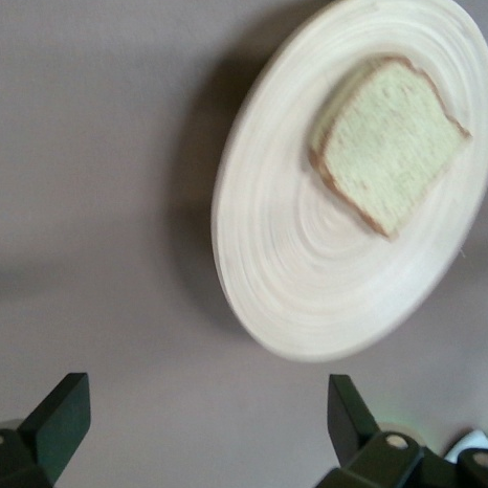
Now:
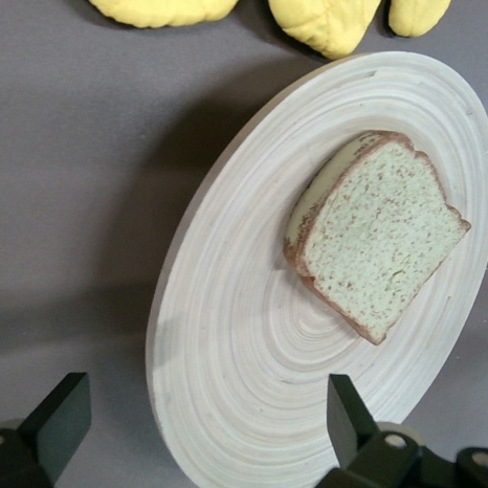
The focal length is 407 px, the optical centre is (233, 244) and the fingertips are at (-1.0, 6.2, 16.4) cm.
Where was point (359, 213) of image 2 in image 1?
[369, 123]
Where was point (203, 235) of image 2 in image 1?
[246, 144]
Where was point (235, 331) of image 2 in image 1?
[273, 222]
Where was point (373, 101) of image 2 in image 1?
[377, 29]
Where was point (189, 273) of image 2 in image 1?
[238, 172]
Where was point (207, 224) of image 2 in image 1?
[249, 135]
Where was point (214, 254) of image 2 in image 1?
[255, 159]
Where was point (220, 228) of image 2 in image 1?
[259, 139]
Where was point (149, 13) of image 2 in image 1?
out of view
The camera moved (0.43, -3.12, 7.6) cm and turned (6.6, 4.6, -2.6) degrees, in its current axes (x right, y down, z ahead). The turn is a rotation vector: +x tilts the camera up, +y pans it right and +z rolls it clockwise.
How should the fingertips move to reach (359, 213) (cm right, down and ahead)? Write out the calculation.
Same point in image 1: (369, 123)
Lens distortion: small
Corrected for the turn = (369, 123) rotated by (-6.6, -4.6, 2.6) degrees = (335, 180)
Shift in y = 180 − 213 = -33 px
Pixels from centre = 180 − 244 = -64 px
Depth = (focal length × move down − pixels from centre × move ahead) / shift = (407 × (-3.12) − (-64) × 7.6) / (-33) = (-1269.84 − (-486.4)) / (-33) = -783.44 / (-33) = 23.7 cm
Right of the camera = (x − centre x) × depth / focal length = (359 − 233) × 23.7 / 407 = 7.3 cm
Down from the camera = (y − centre y) × depth / focal length = (213 − 244) × 23.7 / 407 = -1.8 cm
From the fingertips = (right, down, depth) − fingertips = (7.3, -1.8, 23.7) − (-1.0, 6.2, 16.4) = (8.3, -8.0, 7.3) cm
Between the fingers? no
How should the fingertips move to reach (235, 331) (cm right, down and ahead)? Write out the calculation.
Same point in image 1: (273, 222)
Lens distortion: small
Corrected for the turn = (273, 222) rotated by (-6.6, -4.6, 2.6) degrees = (240, 270)
Shift in y = 270 − 331 = -61 px
Pixels from centre = 270 − 244 = 26 px
Depth = (focal length × move down − pixels from centre × move ahead) / shift = (407 × (-3.12) − 26 × 7.6) / (-61) = (-1269.84 − 197.6) / (-61) = -1467.44 / (-61) = 24.1 cm
Right of the camera = (x − centre x) × depth / focal length = (235 − 233) × 24.1 / 407 = 0.1 cm
Down from the camera = (y − centre y) × depth / focal length = (331 − 244) × 24.1 / 407 = 5.2 cm
From the fingertips = (right, down, depth) − fingertips = (0.1, 5.2, 24.1) − (-1.0, 6.2, 16.4) = (1.1, -1.0, 7.7) cm
Between the fingers? no
